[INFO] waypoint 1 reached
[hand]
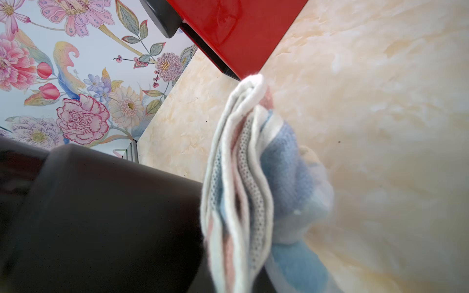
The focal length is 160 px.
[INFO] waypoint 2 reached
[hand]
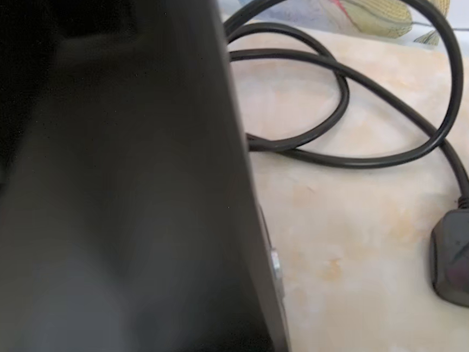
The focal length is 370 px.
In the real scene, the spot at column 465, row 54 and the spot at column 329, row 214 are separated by 8.2 in, point to point.
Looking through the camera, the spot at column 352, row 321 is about 6.9 in away.
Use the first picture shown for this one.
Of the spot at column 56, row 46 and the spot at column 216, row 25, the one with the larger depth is the spot at column 56, row 46.
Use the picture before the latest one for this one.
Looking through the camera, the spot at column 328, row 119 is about 7.2 in away.
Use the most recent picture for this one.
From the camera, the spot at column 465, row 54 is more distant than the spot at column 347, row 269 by 4.1 in.
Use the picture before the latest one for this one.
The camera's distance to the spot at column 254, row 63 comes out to 11.3 in.
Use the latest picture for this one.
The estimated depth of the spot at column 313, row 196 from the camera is 8.7 in.
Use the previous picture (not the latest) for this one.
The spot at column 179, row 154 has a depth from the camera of 14.5 in.
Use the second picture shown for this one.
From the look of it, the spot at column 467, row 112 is 9.4 in from the camera.
